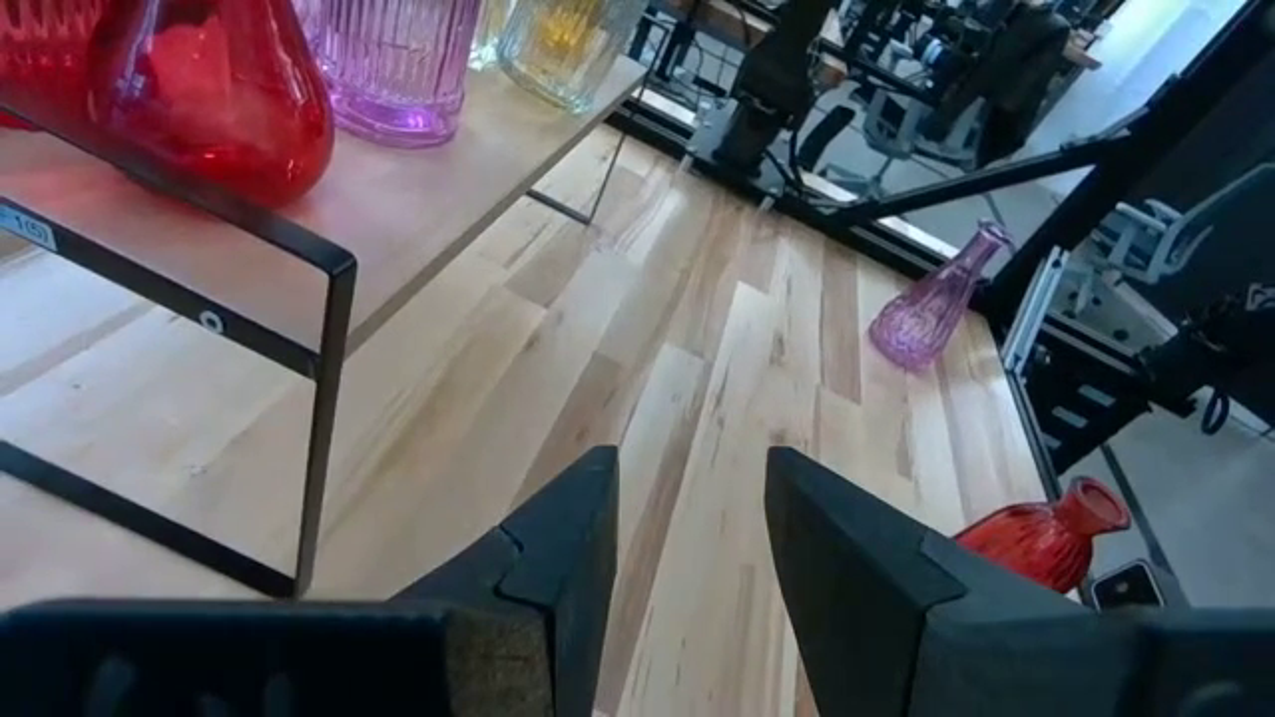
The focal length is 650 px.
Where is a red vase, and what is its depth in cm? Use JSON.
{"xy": [1032, 536], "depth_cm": 39.1}
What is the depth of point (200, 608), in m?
0.04
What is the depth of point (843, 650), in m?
0.08
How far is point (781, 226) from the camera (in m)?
0.75
